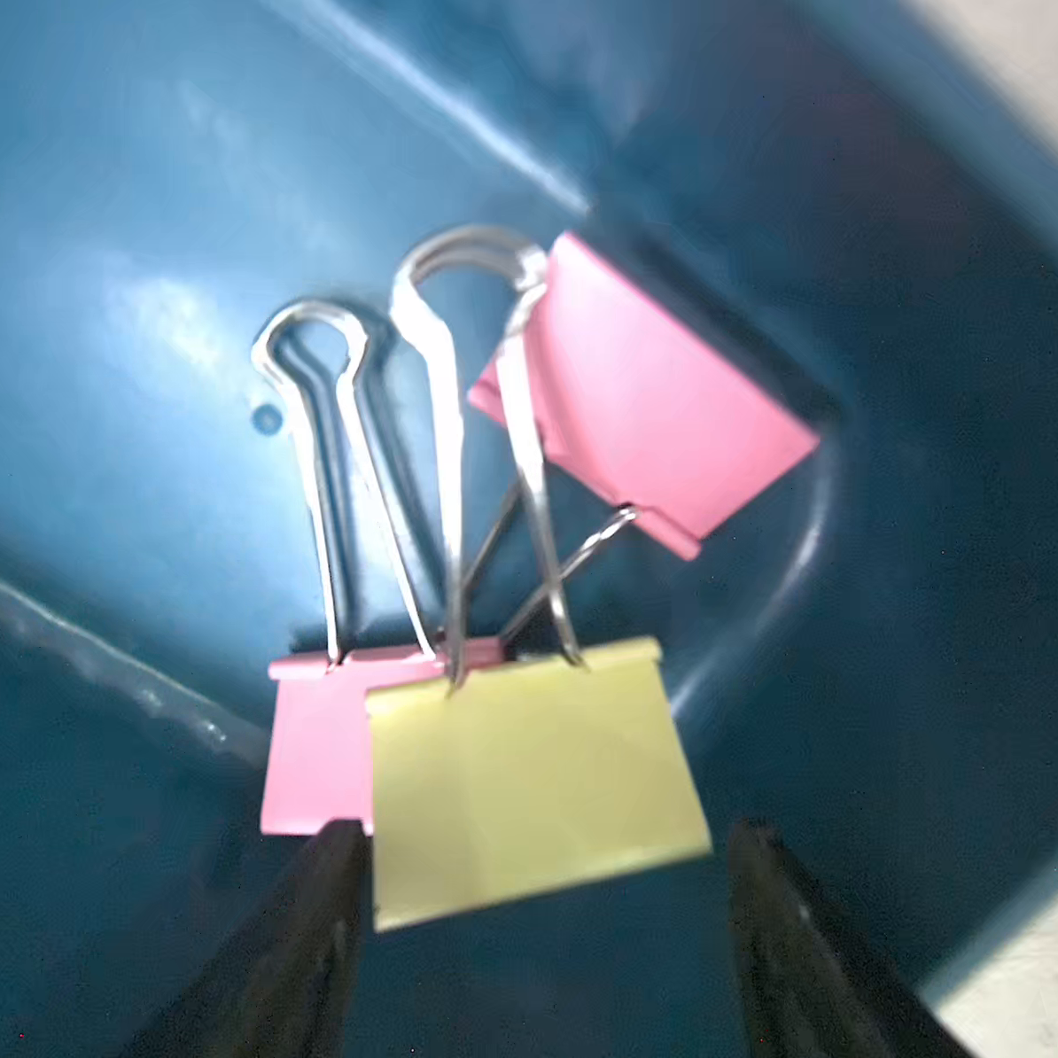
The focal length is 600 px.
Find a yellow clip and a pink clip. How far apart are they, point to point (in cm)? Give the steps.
Yellow clip: at (483, 794), depth ~ 9.8 cm
Pink clip: at (660, 424), depth ~ 11.2 cm
Difference in the image plane ~ 6.7 cm
Depth difference = 11.2 - 9.8 = 1.4 cm
Straight-line distance = sqrt(difference in the image plane**2 + depth difference**2) = sqrt(6.7**2 + 1.4**2) = 6.8 cm
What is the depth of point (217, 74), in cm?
9.9
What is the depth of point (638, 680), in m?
0.108
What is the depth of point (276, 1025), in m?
0.066
